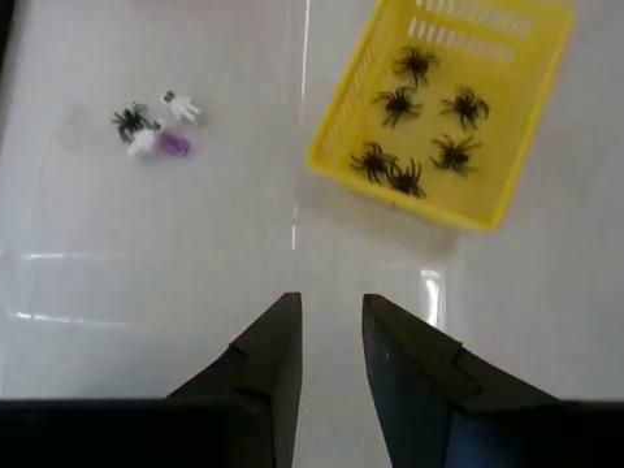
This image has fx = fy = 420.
1. If the aim is to nudge the white skeleton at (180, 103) so it ends up further from the black spider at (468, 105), should the gripper contact the white skeleton on its right or left side from the camera's perspective?
Right.
2. Which sideways nudge to the white skeleton is the risky one with the black spider nearby, left or right from the camera's view?
Right.
